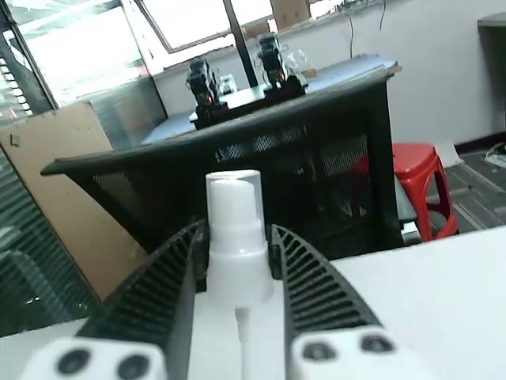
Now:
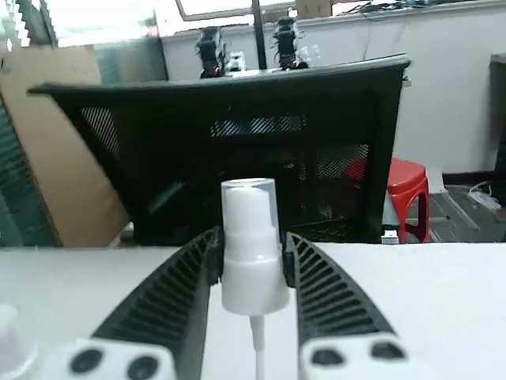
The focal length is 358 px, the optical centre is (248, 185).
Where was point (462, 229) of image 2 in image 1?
[486, 195]
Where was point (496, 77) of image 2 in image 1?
[487, 39]
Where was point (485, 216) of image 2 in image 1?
out of view
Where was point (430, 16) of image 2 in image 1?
out of view
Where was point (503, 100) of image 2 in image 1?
[499, 61]
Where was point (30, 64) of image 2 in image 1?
[35, 134]
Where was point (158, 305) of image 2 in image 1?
on the gripper
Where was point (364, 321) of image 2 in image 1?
on the gripper
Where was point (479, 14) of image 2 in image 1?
out of view
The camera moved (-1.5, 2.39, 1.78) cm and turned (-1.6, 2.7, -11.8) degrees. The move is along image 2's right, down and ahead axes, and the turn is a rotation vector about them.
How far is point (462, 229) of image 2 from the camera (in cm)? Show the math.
Same point in image 1: (486, 195)
Lens distortion: small
Without the rotation = (486, 195) rotated by (1.6, -2.7, 11.8) degrees = (456, 230)
Disparity in x = 456 - 462 = -6 px, too small to triangulate
Depth by eye ≈ 169.9 cm
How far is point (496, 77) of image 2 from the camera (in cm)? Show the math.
Same point in image 1: (487, 39)
Lens distortion: small
Without the rotation = (487, 39) rotated by (1.6, -2.7, 11.8) degrees = (490, 81)
Disparity in x = 490 - 496 = -6 px, too small to triangulate
Depth by eye ≈ 177.6 cm
